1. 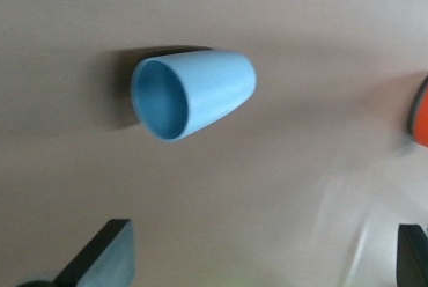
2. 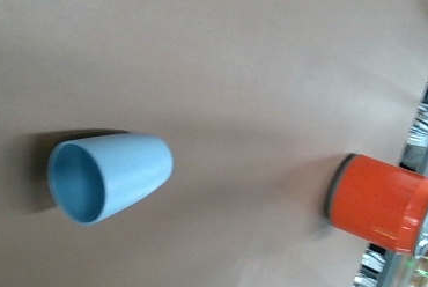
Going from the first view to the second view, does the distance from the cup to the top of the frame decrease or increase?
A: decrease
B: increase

B

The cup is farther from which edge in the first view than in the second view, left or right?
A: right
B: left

B

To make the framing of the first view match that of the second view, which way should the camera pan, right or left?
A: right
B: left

A

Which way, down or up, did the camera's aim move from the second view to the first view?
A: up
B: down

B

